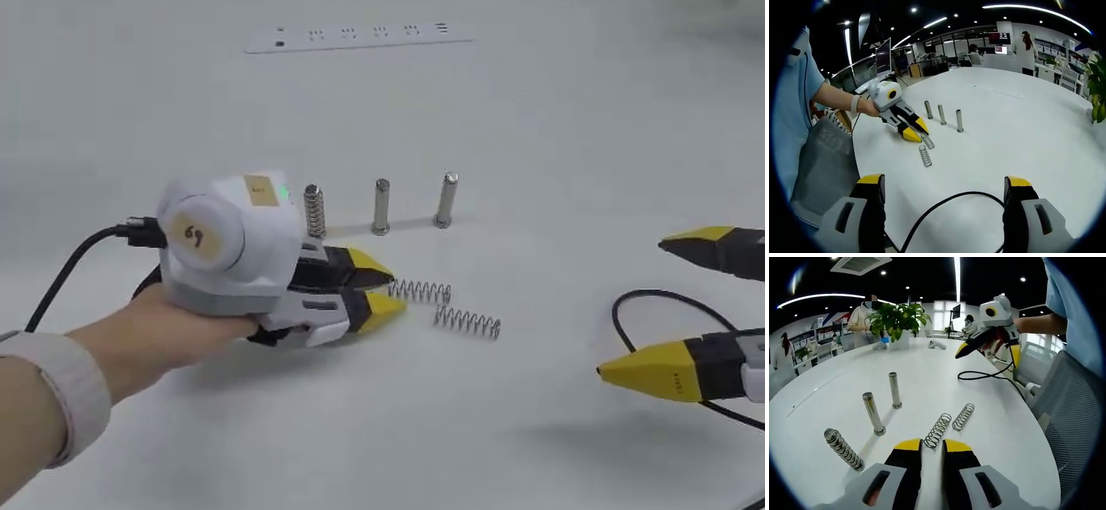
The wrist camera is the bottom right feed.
- The potted plant at pixel x=895, y=320 is how far from the camera?
(A) 51.3 cm
(B) 35.4 cm
(C) 24.4 cm
- (A) 51.3 cm
- Find the distance between the surface at x=992, y=428 and the camera.
(A) 13.7 cm
(B) 7.4 cm
- (A) 13.7 cm
- What is the direct line distance between the surface at x=1013, y=376 and the potted plant at pixel x=895, y=320?
(A) 539.6 cm
(B) 1143.3 cm
(C) 254.7 cm
(D) 120.2 cm
- (D) 120.2 cm
- From this vantage point, how far off is the surface at x=932, y=480?
(A) 3.7 cm
(B) 7.9 cm
- (B) 7.9 cm
- How far is the surface at x=973, y=396 from where the picture was taken?
(A) 2.4 cm
(B) 10.2 cm
(C) 21.3 cm
(D) 4.9 cm
- (C) 21.3 cm
- The surface at x=993, y=404 and the surface at x=932, y=480: distance?
(A) 10.6 cm
(B) 16.7 cm
- (B) 16.7 cm
